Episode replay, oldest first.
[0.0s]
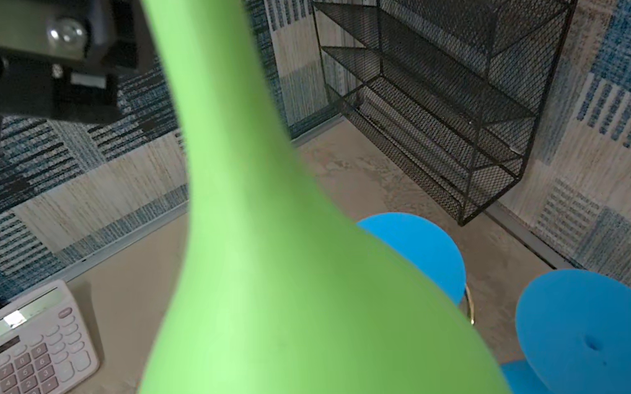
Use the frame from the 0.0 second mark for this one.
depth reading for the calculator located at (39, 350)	591 mm.
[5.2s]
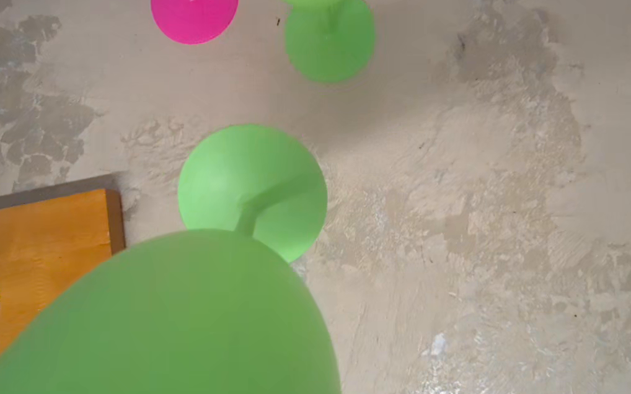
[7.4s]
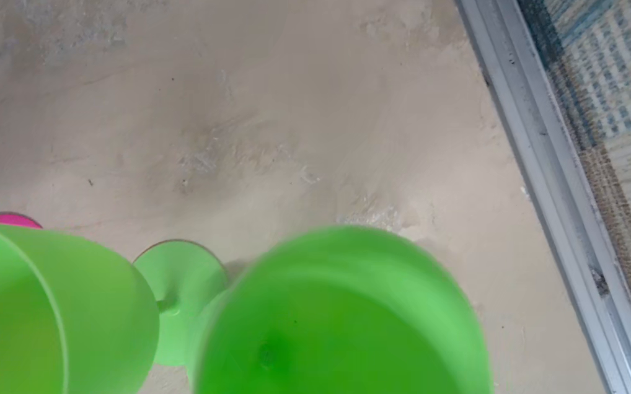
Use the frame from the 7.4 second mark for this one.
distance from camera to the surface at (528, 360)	258 mm.
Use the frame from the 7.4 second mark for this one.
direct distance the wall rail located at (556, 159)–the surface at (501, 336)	141 mm.
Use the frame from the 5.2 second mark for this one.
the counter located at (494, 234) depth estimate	311 mm.
